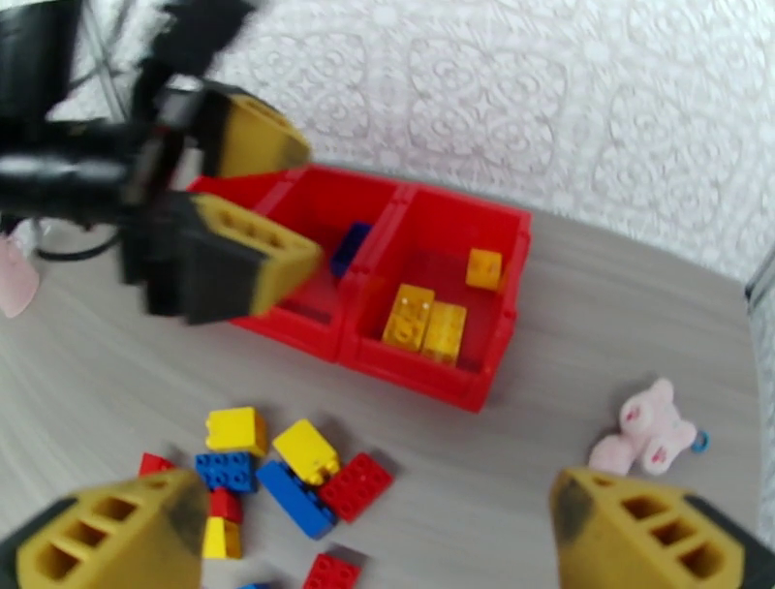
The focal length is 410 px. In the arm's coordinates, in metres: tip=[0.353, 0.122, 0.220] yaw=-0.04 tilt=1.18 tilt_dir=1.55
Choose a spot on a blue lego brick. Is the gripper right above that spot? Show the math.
Blue lego brick: at (299, 502)
Going straight down, the gripper lands at: (405, 551)
Offset right in the picture ≈ -0.071 m
Offset up in the picture ≈ 0.033 m
Picture right, in the arm's axes = (cos(yaw), sin(yaw)) = (cos(-0.04), sin(-0.04)) = (0.999, -0.040)
Picture up, in the arm's axes = (-sin(yaw), cos(yaw)) = (0.040, 0.999)
Move = offset right × picture right + offset up × picture up = -0.071 × (0.999, -0.040) + 0.033 × (0.040, 0.999) = (-0.070, 0.036) m
Target = tip + move = (0.353, 0.122) + (-0.070, 0.036) = (0.283, 0.158) m
Distance to move = √((-0.070)² + 0.036²) = 0.079 m
Lined up (within 0.02 m)? 0.079 ≥ 0.02, so no
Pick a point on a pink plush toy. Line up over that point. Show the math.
Pink plush toy: at (655, 434)
Going straight down, the gripper lands at: (405, 551)
Offset right in the picture ≈ 0.204 m
Offset up in the picture ≈ 0.056 m
Picture right, in the arm's axes = (cos(yaw), sin(yaw)) = (cos(-0.04), sin(-0.04)) = (0.999, -0.040)
Picture up, in the arm's axes = (-sin(yaw), cos(yaw)) = (0.040, 0.999)
Move = offset right × picture right + offset up × picture up = 0.204 × (0.999, -0.040) + 0.056 × (0.040, 0.999) = (0.206, 0.048) m
Target = tip + move = (0.353, 0.122) + (0.206, 0.048) = (0.559, 0.170) m
Distance to move = √(0.206² + 0.048²) = 0.212 m
Lined up before moving (within 0.02 m)? 0.212 ≥ 0.02, so no
